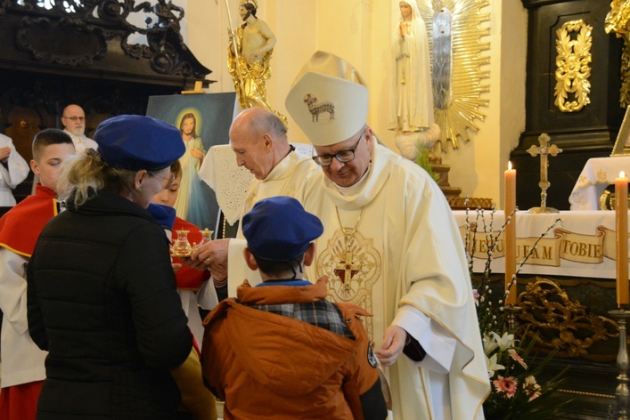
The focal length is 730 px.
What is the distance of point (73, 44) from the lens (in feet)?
25.9

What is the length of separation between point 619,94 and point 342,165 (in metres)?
7.74

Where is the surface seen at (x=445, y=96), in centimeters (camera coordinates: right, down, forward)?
(183, -159, 1023)

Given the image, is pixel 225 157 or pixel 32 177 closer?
pixel 225 157

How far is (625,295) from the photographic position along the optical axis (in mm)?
3137

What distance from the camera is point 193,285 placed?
286cm

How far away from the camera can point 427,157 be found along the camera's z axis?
31.8 ft

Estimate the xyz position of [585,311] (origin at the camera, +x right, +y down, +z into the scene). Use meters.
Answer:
(1.72, 0.65, 4.64)

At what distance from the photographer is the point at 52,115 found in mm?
8302

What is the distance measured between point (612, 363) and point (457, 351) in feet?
8.87

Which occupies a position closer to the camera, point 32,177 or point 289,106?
point 289,106

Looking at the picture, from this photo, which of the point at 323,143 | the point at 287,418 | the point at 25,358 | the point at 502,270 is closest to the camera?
the point at 287,418

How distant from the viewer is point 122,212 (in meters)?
1.86

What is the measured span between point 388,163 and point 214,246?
2.25 ft

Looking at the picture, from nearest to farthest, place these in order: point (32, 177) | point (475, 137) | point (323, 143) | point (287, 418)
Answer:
point (287, 418) < point (323, 143) < point (32, 177) < point (475, 137)

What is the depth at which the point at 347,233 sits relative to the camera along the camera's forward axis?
2646 mm

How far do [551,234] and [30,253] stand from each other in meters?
3.28

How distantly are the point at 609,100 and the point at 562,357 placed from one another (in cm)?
544

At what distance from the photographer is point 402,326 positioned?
2147 mm

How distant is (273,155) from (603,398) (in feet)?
8.29

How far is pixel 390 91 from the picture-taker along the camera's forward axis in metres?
10.2

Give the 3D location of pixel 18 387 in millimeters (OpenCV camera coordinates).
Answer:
(-1220, 731, 2982)

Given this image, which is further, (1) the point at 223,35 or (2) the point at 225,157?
(1) the point at 223,35
